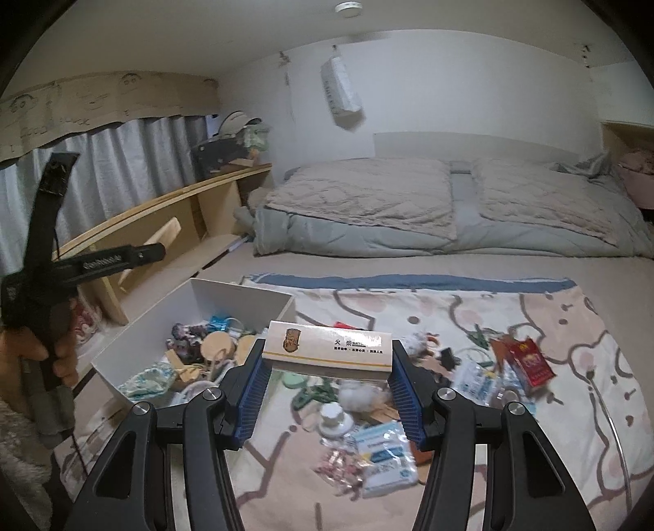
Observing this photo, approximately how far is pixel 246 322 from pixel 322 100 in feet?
3.570

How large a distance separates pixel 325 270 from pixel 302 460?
565mm

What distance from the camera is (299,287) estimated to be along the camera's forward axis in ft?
2.075

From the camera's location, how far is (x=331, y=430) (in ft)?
0.955

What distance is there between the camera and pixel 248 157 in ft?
3.379

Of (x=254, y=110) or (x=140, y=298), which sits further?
(x=254, y=110)

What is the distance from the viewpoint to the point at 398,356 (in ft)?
0.320

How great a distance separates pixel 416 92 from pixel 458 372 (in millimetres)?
1154

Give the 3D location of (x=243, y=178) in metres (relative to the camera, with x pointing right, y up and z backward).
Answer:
(-0.414, 0.496, -1.095)

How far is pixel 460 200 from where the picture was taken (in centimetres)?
84.2

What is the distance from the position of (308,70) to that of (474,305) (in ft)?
4.089

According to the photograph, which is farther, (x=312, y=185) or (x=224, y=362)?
(x=312, y=185)

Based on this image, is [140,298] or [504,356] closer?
[504,356]

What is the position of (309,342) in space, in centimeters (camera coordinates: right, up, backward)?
(-0.8, -2.5, -10.1)

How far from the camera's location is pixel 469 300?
47.8 cm

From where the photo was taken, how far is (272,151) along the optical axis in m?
1.199

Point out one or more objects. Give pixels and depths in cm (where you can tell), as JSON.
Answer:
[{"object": "red packet", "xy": [529, 362], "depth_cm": 28.0}, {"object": "long white matchbox", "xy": [327, 351], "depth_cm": 9.9}, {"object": "patterned mat", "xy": [552, 327]}]

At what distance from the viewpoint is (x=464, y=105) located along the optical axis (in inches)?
32.50
